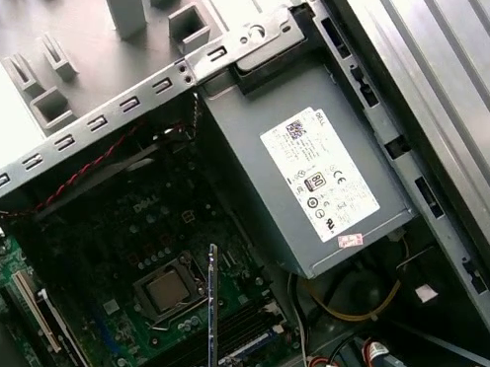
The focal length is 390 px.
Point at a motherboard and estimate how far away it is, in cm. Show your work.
Position in the image: (104, 313)
Edges: (27, 362), (248, 243)
Size in the image = sqrt((248 - 27)**2 + (362 - 243)**2) = 251 px
True size ~ 24.7 cm
Depth = focal length * true size / size in the image = 390 * 24.7 / 251 = 38.4 cm
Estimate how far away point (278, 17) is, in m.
0.23
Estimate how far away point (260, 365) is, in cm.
37.8
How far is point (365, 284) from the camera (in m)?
0.40
